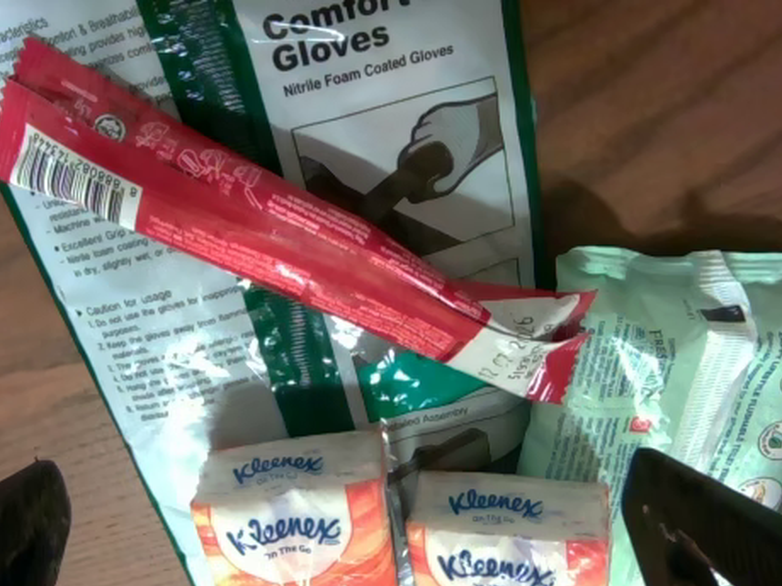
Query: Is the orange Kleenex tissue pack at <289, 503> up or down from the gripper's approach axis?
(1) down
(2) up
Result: (1)
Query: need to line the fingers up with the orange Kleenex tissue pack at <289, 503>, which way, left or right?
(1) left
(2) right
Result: (1)
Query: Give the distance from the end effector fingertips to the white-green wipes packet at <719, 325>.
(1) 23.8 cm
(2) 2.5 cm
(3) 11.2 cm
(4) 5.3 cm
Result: (3)
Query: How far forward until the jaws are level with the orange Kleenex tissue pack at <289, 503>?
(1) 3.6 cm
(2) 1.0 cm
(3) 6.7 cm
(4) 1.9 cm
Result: (1)
